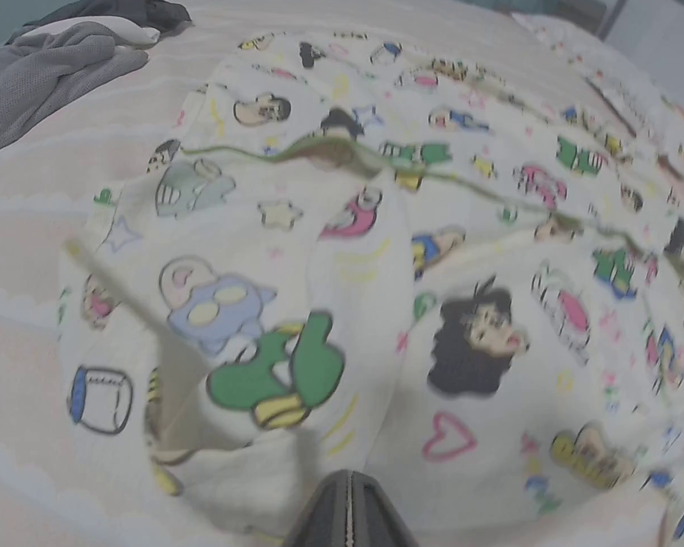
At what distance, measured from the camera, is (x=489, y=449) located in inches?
3.81

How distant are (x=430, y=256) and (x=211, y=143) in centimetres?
15.6

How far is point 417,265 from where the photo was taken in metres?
0.136

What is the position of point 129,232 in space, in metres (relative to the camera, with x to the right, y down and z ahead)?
(-0.115, -0.026, 0.140)

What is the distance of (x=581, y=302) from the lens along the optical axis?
144mm

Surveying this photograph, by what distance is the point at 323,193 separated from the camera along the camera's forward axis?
164mm

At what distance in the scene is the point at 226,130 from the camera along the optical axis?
18.8 cm

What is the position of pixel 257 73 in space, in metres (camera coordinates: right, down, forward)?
(-0.071, -0.174, 0.227)

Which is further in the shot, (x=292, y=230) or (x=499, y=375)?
(x=292, y=230)

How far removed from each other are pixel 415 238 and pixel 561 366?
0.101 m

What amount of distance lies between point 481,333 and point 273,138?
0.552 feet

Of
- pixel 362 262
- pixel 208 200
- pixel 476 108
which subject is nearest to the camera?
pixel 362 262

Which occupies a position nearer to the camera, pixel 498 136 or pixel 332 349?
pixel 332 349

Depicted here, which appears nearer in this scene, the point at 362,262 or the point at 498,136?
the point at 362,262

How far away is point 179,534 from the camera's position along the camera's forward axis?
0.070 m

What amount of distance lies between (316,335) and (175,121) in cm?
19.9

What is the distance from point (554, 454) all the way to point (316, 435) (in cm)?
10.9

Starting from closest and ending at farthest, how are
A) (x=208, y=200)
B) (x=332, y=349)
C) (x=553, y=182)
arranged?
(x=332, y=349)
(x=208, y=200)
(x=553, y=182)

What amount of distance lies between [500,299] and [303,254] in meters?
0.100

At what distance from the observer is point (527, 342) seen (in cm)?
12.6

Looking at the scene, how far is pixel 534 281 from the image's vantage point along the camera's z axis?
0.478 ft

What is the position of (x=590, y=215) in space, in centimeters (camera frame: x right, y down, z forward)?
(18.9, -5.3, 18.5)

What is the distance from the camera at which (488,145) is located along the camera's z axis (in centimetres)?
20.6
